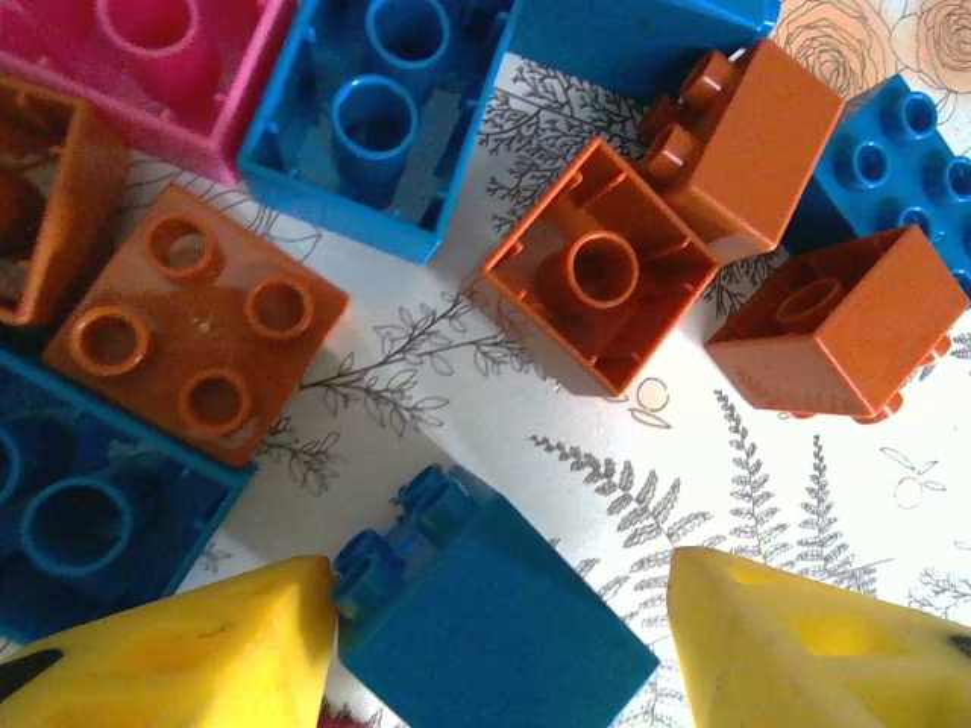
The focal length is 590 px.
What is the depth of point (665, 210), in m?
0.099
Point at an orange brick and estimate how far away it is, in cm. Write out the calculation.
Pixel: (201, 326)
Opposite edges: (105, 270), (293, 390)
Size in pixels = sqrt((293 - 105)^2 + (390 - 270)^2) = 223 px
Real size ≈ 3.0 cm
Distance from the camera = focal length * real size / size in pixels = 590 * 3.0 / 223 = 7.9 cm
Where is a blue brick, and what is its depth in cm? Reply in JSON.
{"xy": [474, 630], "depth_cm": 8.3}
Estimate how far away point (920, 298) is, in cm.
10.5
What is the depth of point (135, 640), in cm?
6.8
